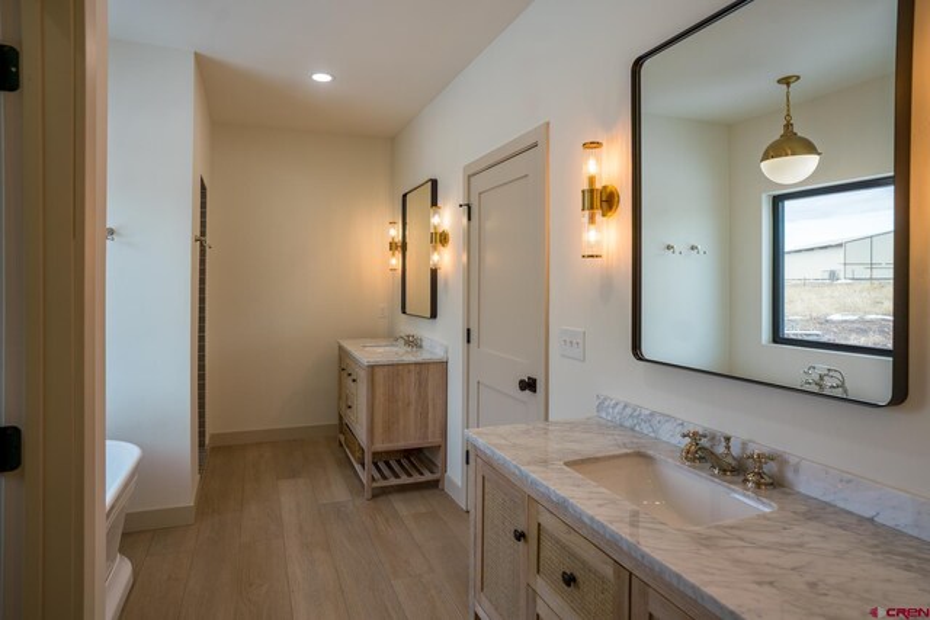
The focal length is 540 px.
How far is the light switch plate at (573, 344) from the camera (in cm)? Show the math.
Edges: (572, 328), (572, 359)
Real size ≈ 13.6 cm
Size in pixels = 359 − 328 = 31 px
Depth = focal length × real size ÷ size in pixels = 540 × 13.6 ÷ 31 = 236.9 cm
